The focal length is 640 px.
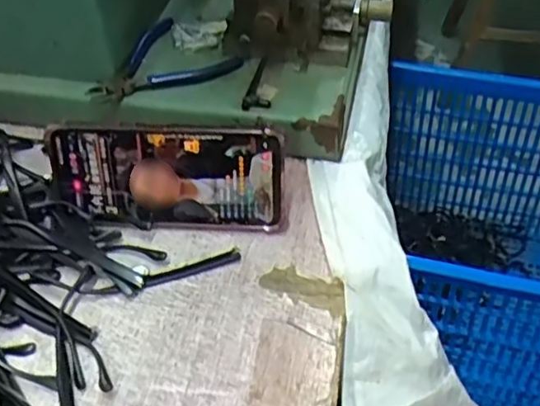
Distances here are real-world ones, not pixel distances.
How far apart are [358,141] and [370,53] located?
124mm

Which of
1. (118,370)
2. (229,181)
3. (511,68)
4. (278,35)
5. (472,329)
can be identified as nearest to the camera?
(118,370)

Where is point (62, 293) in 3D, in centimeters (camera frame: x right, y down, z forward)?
(-13.8, 6.0, 44.2)

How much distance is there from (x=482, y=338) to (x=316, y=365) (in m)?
0.65

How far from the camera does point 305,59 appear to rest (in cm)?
53.1

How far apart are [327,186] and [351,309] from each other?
0.367 feet

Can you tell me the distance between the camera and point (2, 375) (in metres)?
0.40

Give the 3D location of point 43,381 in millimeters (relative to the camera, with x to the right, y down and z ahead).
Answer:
(-135, 106, 398)

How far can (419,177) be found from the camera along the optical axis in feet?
4.68

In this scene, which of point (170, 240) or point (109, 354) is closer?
point (109, 354)

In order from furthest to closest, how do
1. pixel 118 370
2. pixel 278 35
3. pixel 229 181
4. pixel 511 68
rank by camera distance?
pixel 511 68
pixel 278 35
pixel 229 181
pixel 118 370

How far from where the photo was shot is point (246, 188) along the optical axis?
458mm

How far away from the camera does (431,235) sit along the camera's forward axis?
54.28 inches

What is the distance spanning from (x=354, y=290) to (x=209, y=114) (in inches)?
7.38

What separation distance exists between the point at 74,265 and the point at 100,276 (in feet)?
0.07

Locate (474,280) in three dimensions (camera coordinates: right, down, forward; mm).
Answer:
(276, 104, 857)

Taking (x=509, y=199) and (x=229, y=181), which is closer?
(x=229, y=181)

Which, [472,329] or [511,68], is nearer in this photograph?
[472,329]

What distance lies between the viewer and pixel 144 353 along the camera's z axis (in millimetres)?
413

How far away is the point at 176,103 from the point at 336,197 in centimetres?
15.2

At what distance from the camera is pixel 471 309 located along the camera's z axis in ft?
3.03

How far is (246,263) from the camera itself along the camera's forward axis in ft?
1.50

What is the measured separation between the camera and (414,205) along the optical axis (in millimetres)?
1478
